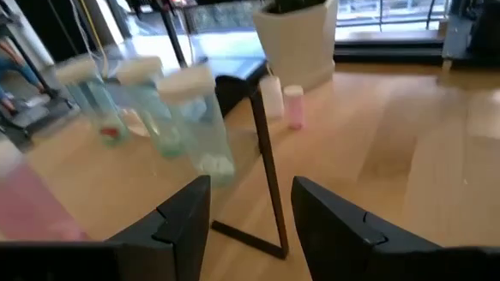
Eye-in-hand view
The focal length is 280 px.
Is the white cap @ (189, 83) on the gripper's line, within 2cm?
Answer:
No
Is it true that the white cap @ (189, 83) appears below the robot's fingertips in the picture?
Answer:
No.
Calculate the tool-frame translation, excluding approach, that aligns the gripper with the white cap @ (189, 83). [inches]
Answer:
Move 1.1in left and 1.5in up.
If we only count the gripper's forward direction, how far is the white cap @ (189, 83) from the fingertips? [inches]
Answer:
The white cap @ (189, 83): 1.2in.
